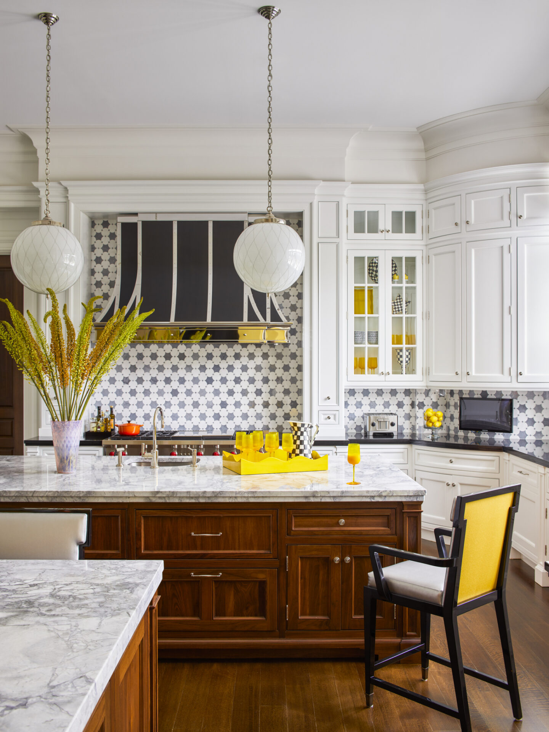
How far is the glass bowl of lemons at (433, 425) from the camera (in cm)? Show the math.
Edge pixels: (435, 409), (431, 439)
Real size ≈ 25.9 cm
Size in the image = √((435 − 431)² + (439 − 409)²) = 30 px
Focal length ≈ 530 px
Distance from the camera = focal length × real size / size in the image = 530 × 25.9 / 30 = 457.6 cm
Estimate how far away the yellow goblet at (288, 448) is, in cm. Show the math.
Edge pixels: (287, 433), (287, 459)
Real size ≈ 13.7 cm
Size in the image = 459 − 433 = 26 px
Distance from the camera = focal length × real size / size in the image = 530 × 13.7 / 26 = 279.3 cm
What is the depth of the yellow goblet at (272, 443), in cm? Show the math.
Edge pixels: (271, 432), (271, 456)
Real size ≈ 12.8 cm
Size in the image = 456 − 432 = 24 px
Distance from the camera = focal length × real size / size in the image = 530 × 12.8 / 24 = 282.7 cm
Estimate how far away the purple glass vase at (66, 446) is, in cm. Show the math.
Edge pixels: (66, 420), (67, 473)
Real size ≈ 26.4 cm
Size in the image = √((67 − 66)² + (473 − 420)²) = 53 px
Distance from the camera = focal length × real size / size in the image = 530 × 26.4 / 53 = 264.0 cm
